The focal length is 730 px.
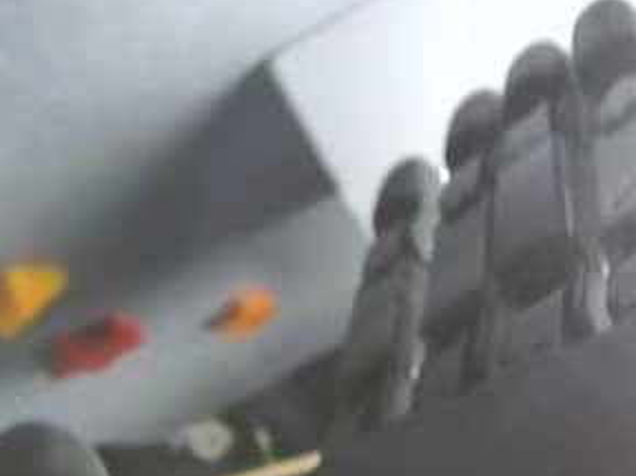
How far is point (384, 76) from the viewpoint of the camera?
0.998ft

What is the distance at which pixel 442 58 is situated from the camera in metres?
0.302

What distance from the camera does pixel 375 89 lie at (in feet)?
0.994

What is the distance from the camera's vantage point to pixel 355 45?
311mm

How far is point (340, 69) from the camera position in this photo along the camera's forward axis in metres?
0.309
